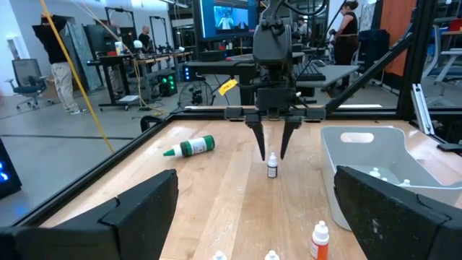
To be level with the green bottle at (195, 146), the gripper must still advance 15.7 inches.
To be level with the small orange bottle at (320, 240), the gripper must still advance 4.2 inches.
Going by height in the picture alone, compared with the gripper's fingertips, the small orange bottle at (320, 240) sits lower.
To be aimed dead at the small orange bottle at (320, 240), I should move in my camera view down.
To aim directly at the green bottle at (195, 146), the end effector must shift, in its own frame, down.
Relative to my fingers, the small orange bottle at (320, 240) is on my right.
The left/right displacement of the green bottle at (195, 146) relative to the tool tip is 3.9 inches to the left.
